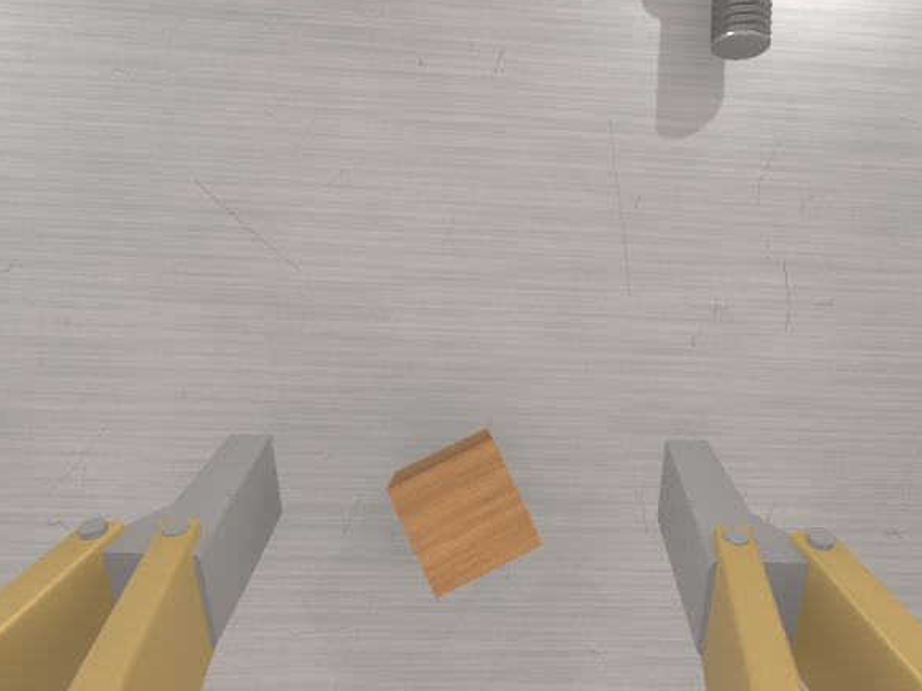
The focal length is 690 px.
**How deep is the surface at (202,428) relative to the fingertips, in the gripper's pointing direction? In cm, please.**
1.7

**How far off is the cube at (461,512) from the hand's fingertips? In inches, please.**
0.4

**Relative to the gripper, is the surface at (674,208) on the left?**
No.

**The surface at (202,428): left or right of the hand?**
left

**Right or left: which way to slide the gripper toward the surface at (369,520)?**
left

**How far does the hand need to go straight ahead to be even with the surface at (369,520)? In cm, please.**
1.0

